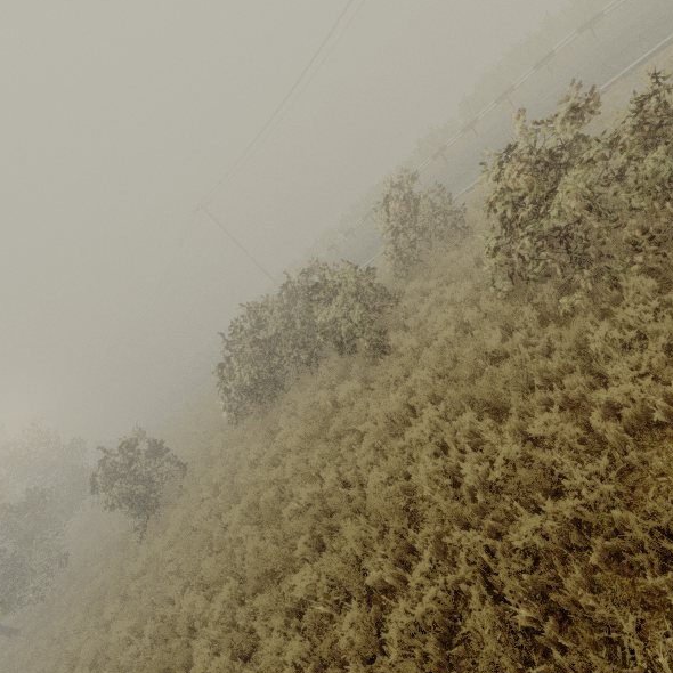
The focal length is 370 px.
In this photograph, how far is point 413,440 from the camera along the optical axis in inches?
253

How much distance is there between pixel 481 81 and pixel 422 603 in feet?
105

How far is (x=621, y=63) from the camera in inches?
461

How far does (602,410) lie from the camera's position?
4.64 m

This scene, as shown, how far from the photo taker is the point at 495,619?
373 centimetres

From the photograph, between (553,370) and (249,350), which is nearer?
(553,370)

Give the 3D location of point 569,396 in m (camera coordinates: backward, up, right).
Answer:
(-5.02, -0.83, 3.22)

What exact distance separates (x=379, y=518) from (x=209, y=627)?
5.00 meters

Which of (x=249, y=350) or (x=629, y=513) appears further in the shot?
(x=249, y=350)

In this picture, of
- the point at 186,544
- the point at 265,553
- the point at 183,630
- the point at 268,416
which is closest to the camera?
the point at 265,553

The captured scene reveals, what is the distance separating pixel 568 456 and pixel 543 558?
1197 millimetres

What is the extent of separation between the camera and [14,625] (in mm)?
20442

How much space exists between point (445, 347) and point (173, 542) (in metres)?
11.9

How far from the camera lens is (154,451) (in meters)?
16.0

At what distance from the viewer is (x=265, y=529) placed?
8635mm

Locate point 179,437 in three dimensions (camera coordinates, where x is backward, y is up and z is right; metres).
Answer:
(-24.02, -6.64, -10.30)

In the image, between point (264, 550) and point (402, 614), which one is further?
point (264, 550)

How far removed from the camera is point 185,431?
930 inches

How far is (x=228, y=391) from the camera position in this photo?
51.1ft

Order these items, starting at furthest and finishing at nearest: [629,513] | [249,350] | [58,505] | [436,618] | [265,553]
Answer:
[58,505] → [249,350] → [265,553] → [436,618] → [629,513]

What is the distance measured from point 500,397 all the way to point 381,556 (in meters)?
3.07
